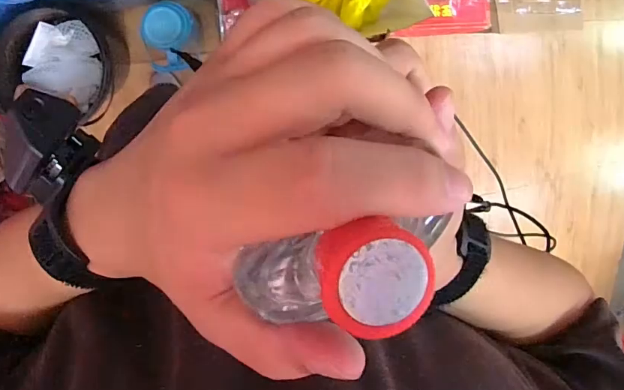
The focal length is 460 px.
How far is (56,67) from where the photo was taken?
3.621 ft

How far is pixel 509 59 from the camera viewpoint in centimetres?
155.0

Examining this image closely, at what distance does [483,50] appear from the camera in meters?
1.532

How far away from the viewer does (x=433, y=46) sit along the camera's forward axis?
58.42 inches

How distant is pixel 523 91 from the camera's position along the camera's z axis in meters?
1.620

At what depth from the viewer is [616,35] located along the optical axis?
161.7 cm

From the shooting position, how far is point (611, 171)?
1834 millimetres
